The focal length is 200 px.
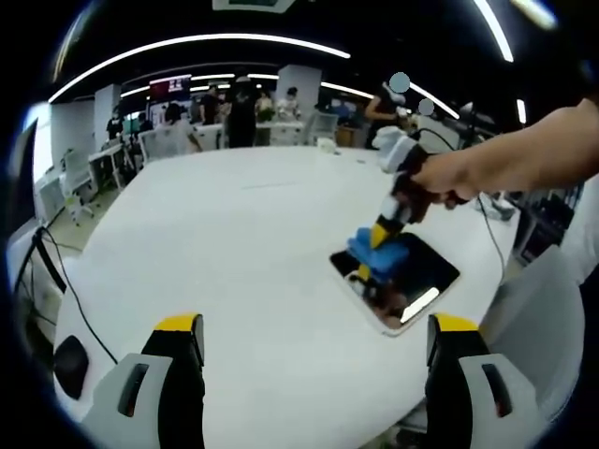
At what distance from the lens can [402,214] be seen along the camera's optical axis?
0.259 metres

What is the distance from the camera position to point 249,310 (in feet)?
0.730

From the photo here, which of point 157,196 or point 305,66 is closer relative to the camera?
point 157,196

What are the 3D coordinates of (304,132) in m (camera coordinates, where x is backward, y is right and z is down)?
(-2.424, -0.069, -1.281)

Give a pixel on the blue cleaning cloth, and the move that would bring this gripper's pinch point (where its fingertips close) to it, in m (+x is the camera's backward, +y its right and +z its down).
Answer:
(379,251), offset (-0.182, 0.115, -0.014)

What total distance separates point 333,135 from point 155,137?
8.400ft

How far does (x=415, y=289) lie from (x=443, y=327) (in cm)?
21.4

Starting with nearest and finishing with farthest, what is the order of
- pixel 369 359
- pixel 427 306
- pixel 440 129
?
pixel 369 359, pixel 427 306, pixel 440 129

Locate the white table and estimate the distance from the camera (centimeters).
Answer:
(234,243), 32.7 centimeters

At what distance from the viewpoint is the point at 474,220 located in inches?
22.11

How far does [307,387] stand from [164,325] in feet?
0.487

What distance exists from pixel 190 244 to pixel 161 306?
0.137 meters

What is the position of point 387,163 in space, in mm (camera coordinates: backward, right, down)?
(-260, 111, -94)

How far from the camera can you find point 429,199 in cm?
25.6

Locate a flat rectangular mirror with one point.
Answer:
(426,271)

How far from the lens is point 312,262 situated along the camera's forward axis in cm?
30.9

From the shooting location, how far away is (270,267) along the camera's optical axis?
0.950 ft

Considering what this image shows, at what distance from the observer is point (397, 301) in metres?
0.247

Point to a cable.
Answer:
(81,312)

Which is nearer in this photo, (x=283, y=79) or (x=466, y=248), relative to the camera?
(x=466, y=248)

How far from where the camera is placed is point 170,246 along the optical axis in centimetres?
29.5
